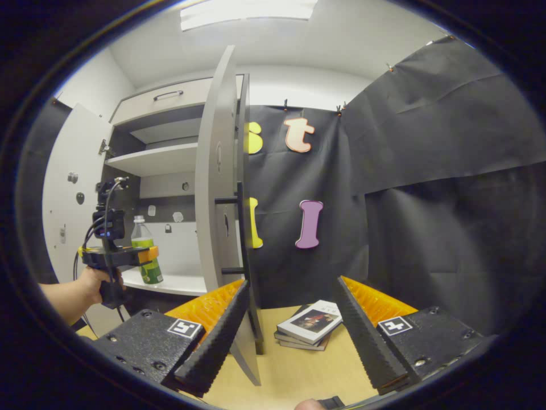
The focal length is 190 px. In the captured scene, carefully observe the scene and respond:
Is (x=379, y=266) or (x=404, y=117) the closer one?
(x=404, y=117)

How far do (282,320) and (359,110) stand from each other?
1308 millimetres

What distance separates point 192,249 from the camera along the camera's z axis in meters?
0.663

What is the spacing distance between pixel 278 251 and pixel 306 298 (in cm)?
37.4

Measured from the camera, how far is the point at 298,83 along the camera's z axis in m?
1.121

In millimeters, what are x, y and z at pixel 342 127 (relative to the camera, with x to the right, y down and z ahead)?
(438, -569, 1013)

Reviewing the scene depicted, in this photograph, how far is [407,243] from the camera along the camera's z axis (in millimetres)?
562

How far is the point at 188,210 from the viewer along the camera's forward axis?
0.675m

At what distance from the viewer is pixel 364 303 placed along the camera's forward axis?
0.094 metres

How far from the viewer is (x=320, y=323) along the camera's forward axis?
0.515 metres

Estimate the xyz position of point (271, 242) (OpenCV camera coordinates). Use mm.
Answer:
(-9, 223, 942)

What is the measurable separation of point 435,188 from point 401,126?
319 millimetres

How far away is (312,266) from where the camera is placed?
94.3cm

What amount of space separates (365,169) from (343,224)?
0.361 metres

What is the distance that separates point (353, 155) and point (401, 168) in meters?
0.392

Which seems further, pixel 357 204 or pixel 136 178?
pixel 357 204

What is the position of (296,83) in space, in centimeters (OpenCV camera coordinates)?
(15.4, -108.1, 111.6)

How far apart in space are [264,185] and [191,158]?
49.4cm

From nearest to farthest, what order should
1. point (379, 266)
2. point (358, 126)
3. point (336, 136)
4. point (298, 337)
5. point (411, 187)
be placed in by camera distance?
point (298, 337) < point (411, 187) < point (379, 266) < point (358, 126) < point (336, 136)

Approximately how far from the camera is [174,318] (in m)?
0.071

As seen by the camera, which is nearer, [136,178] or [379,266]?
[136,178]

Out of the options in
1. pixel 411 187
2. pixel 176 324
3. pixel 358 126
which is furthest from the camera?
pixel 358 126

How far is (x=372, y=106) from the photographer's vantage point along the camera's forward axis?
69.3cm
